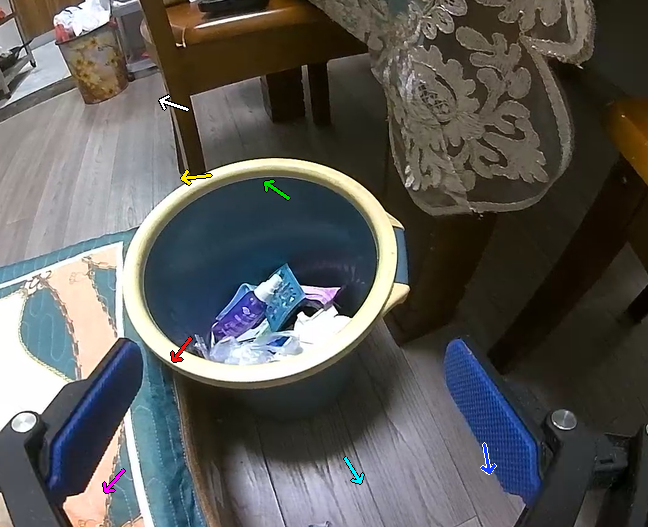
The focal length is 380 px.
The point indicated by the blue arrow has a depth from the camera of 42 cm.
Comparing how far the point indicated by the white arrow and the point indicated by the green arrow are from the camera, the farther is the point indicated by the white arrow.
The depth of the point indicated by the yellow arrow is 82 cm.
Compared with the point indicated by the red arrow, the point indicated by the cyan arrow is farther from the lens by 16 cm.
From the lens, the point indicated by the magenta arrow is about 22 cm away.
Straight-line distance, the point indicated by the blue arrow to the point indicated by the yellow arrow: 84 cm.
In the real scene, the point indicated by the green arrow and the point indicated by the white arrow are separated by 94 cm, point to point.
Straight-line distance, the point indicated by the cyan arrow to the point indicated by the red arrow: 31 cm.
